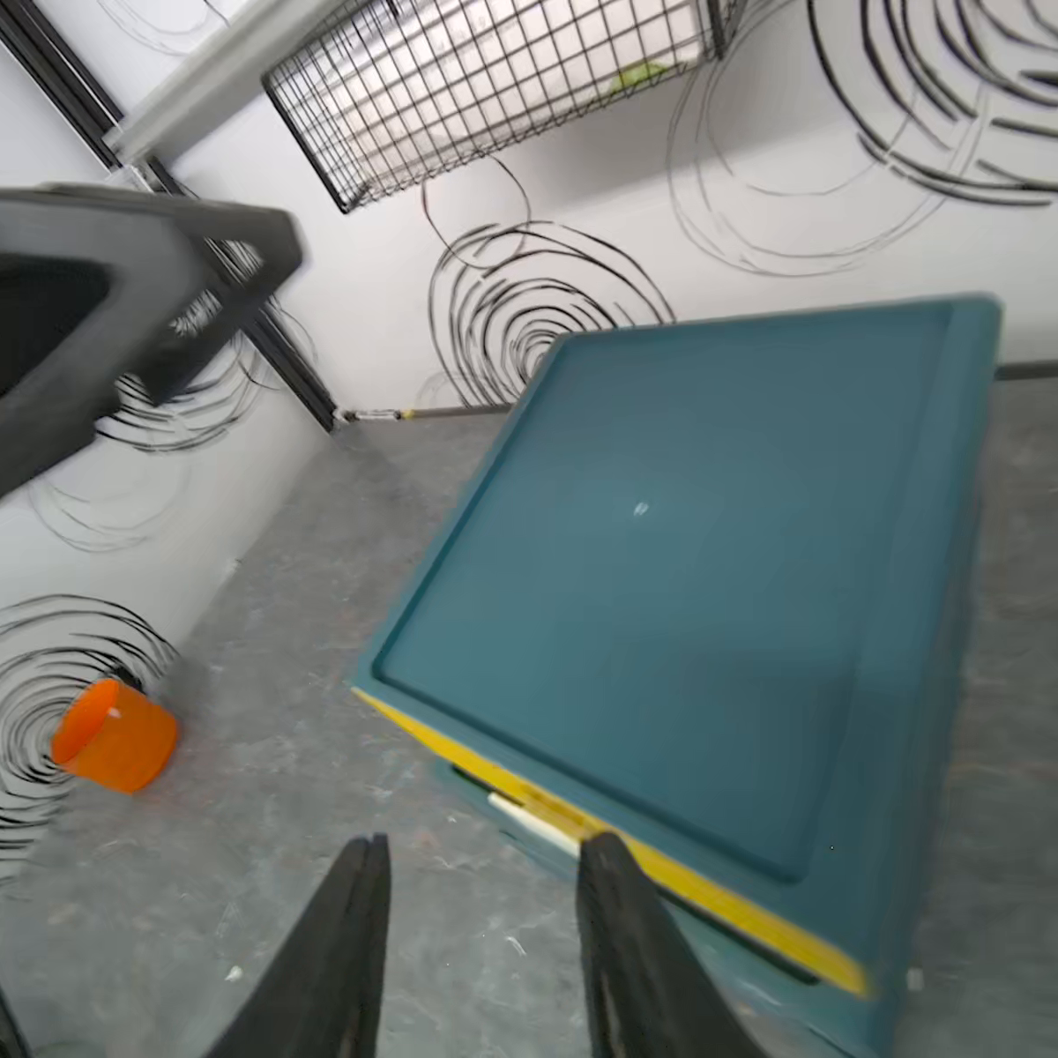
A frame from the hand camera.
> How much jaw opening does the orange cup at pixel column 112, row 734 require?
Close to 11.6 centimeters.
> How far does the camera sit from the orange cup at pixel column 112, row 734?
That's 58.3 centimeters.
